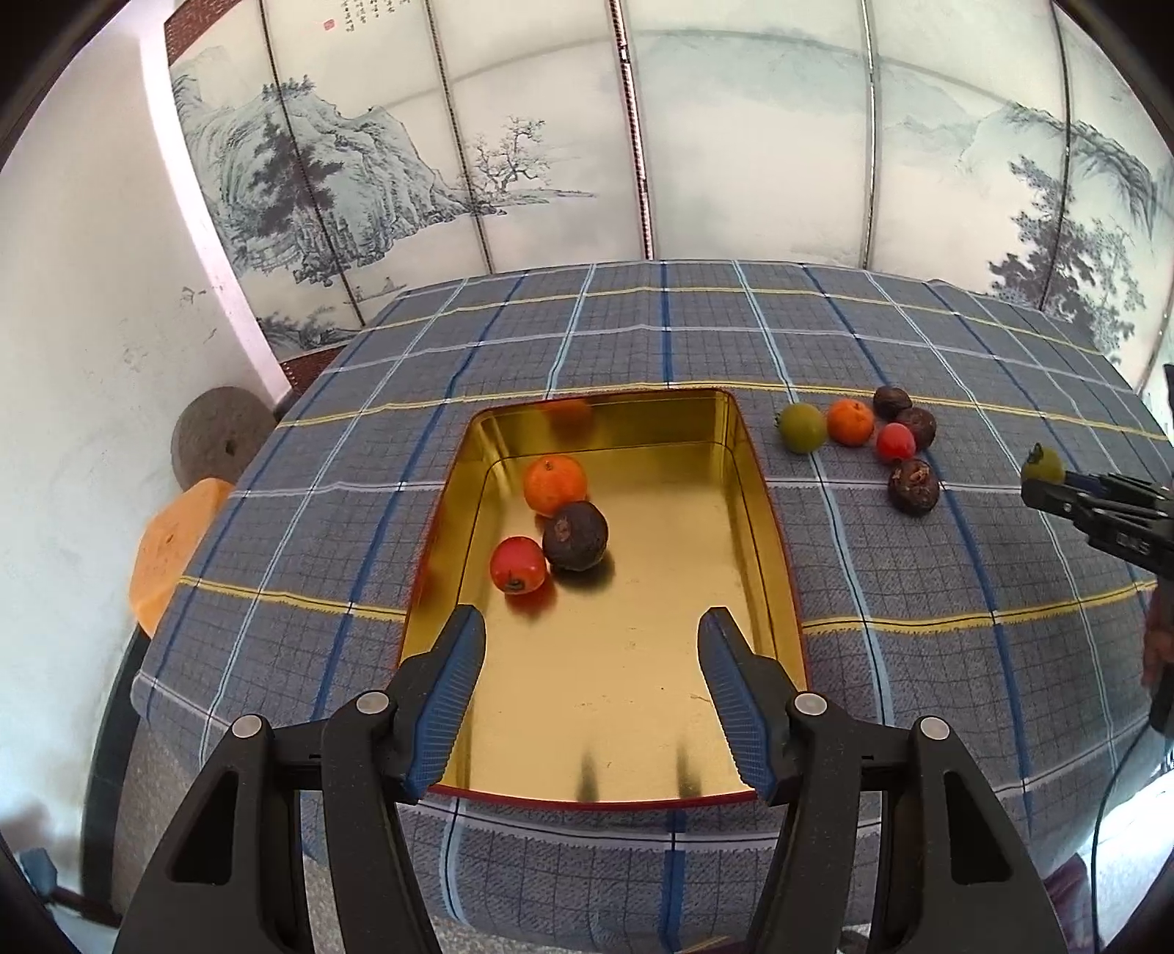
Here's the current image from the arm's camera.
After trading the spots of the dark brown wrinkled fruit at (x=923, y=425) and the round red tomato-like fruit at (x=515, y=564), which way would the dark brown wrinkled fruit at (x=923, y=425) have moved in the picture, left or right? Return JSON. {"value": "left"}
If you removed whichever of the dark brown wrinkled fruit at (x=923, y=425) or the round red tomato-like fruit at (x=515, y=564) is further left in the image, which would remain? Return JSON. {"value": "the dark brown wrinkled fruit"}
